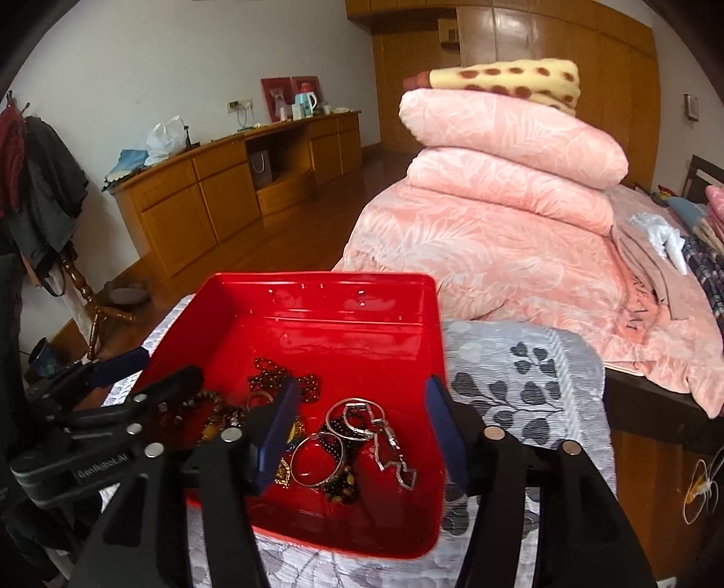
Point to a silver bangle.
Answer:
(317, 457)

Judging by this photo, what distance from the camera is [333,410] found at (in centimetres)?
22.8

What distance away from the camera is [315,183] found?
2080mm

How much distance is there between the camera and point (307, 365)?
10.68 inches

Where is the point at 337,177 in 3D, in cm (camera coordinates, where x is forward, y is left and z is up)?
(236.6, 22.3, 120.8)

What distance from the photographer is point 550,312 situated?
509 millimetres

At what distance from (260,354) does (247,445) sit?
22.5 cm

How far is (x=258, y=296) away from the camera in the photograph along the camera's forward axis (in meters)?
0.306

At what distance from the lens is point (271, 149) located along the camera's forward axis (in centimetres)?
180.9

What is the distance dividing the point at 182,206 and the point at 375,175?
5.967ft

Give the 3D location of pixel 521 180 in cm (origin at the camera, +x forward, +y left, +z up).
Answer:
(58.7, -41.8, 33.5)

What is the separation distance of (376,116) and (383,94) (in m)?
0.362

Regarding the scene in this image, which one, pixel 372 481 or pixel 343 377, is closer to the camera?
pixel 372 481

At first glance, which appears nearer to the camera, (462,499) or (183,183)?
(462,499)

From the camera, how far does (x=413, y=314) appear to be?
0.289 m

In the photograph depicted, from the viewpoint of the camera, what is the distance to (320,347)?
0.288 meters

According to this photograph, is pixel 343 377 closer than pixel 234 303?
Yes

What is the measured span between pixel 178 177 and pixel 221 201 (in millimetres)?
337
